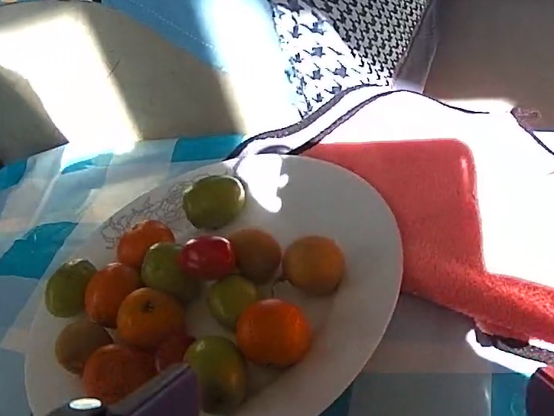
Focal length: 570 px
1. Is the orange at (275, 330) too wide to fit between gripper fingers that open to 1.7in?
no
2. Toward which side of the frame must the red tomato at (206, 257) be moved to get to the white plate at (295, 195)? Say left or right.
right
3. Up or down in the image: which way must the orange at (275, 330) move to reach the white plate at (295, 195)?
up
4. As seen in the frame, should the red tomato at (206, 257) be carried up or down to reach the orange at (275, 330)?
down
